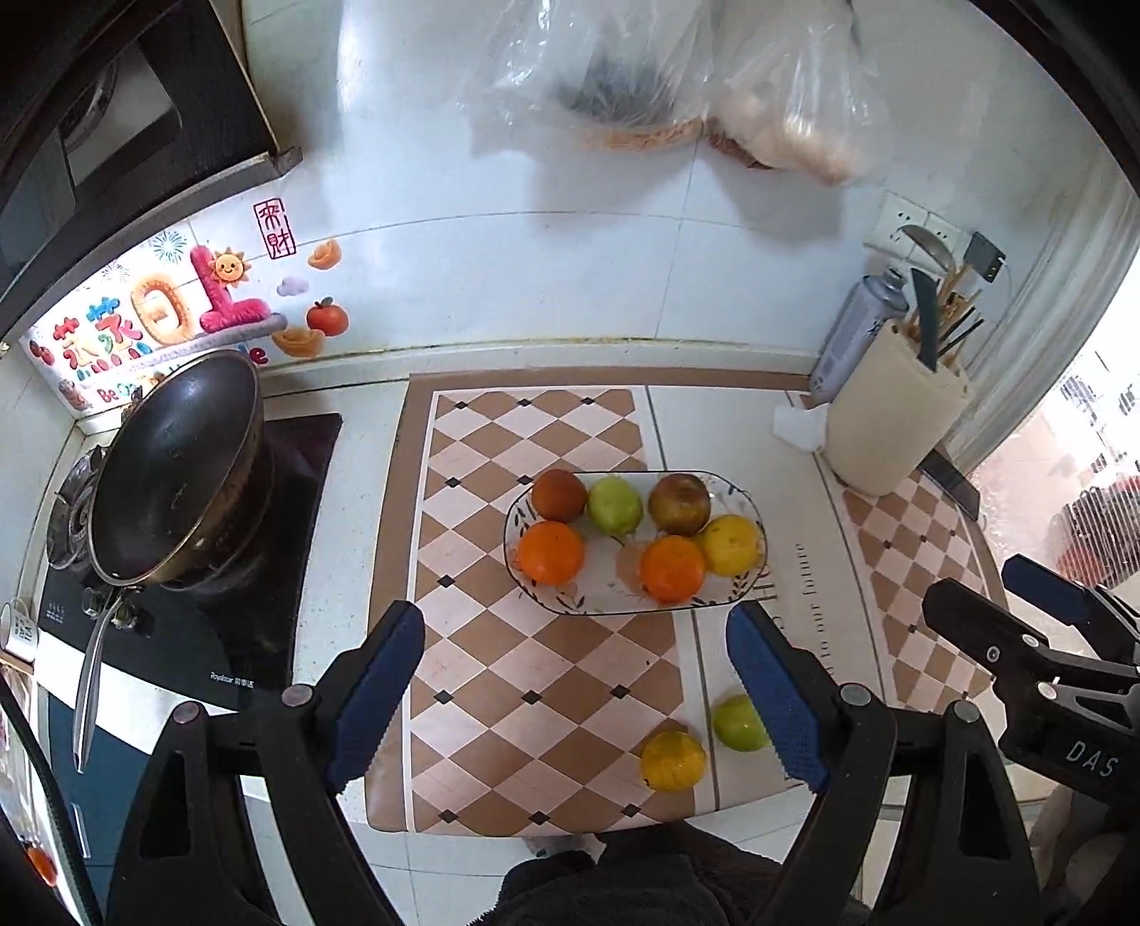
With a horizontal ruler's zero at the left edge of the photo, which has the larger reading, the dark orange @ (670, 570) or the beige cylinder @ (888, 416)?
the beige cylinder
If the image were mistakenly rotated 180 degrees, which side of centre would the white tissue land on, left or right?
left
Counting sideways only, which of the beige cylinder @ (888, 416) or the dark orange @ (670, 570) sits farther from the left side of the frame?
the beige cylinder
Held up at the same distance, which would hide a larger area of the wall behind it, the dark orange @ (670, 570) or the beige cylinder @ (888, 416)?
the beige cylinder
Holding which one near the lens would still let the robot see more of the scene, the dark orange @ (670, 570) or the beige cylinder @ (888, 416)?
the dark orange
